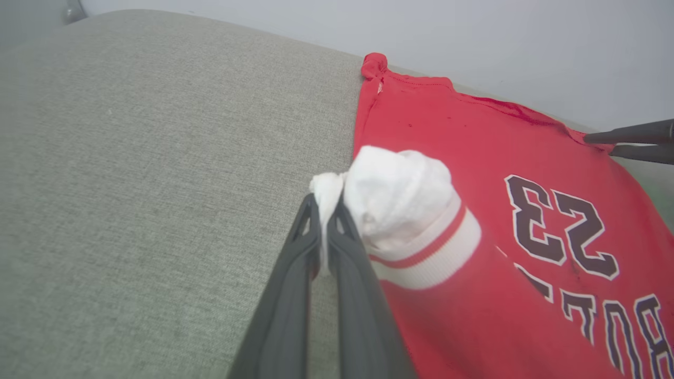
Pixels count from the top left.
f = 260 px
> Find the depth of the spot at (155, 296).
approximately 12.9cm
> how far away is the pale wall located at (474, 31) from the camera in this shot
approximately 48.5cm
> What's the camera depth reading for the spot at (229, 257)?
approximately 14.7cm
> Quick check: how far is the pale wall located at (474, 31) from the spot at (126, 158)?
approximately 58.4cm
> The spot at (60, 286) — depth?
approximately 12.3cm
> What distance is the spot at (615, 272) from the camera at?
approximately 19.0cm
